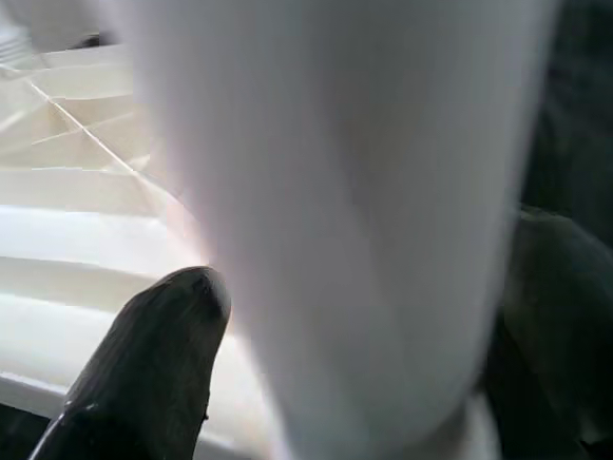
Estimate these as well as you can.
**Question:** Checking: how far is the spot at (x=610, y=328) from my camera right now? Give it in mm.
**Answer:** 65

**Question:** Guess how far the spot at (x=150, y=381) is from the lens. Give it in mm.
**Answer:** 72

**Question:** What's the as-the-crow-flies distance from the spot at (x=138, y=372) to the spot at (x=610, y=328)? Give it in mm.
**Answer:** 75

**Question:** Looking at this photo, what's the depth of the spot at (x=278, y=11)? Give it in mm.
**Answer:** 50

**Question:** please estimate depth for the spot at (x=600, y=404)
Give it in mm.
**Answer:** 64

**Question:** Guess how far the spot at (x=138, y=372) is from the lens. Give it in mm.
**Answer:** 72

**Question:** Quick check: how far is the spot at (x=150, y=381) from the spot at (x=572, y=285)? Give it in mm.
**Answer:** 70

